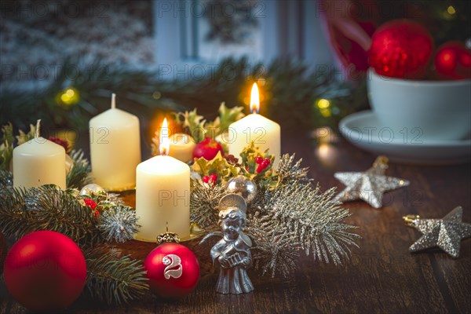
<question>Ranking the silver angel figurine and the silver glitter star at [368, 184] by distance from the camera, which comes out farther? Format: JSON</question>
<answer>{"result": "silver glitter star"}</answer>
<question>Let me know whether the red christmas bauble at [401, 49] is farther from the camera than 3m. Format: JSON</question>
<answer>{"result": false}</answer>
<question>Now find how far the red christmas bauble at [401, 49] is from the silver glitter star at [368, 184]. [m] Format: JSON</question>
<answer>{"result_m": 0.175}</answer>
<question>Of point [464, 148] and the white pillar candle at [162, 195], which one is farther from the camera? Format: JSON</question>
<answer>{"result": "point [464, 148]"}</answer>
